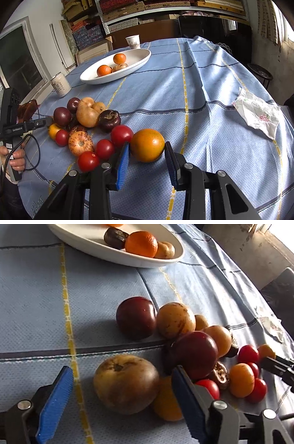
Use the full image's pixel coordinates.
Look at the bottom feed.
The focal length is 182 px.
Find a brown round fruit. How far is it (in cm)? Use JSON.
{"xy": [126, 384], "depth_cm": 10.5}
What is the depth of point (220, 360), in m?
0.204
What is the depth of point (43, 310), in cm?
16.3
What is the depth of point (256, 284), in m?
1.192
